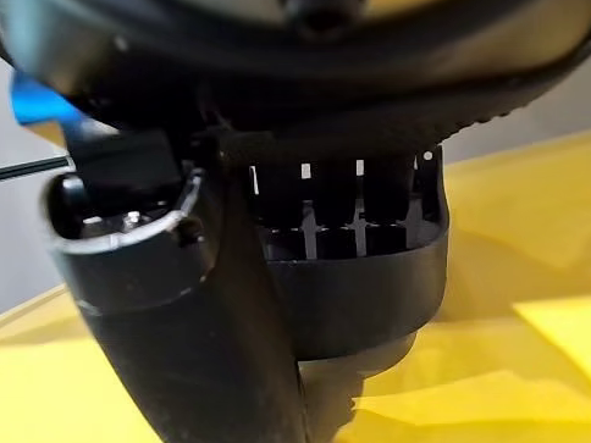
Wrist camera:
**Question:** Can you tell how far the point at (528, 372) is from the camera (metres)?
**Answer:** About 0.108 m from the camera.

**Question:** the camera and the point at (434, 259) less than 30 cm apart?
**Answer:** Yes

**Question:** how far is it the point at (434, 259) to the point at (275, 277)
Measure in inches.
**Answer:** Close to 2.0 in.

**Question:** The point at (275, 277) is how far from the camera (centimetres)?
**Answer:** Its depth is about 10.2 cm.

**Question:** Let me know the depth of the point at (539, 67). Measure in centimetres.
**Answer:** It's roughly 5.8 cm from the lens.

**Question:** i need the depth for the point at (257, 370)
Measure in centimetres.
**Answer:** The depth is 6.2 cm.

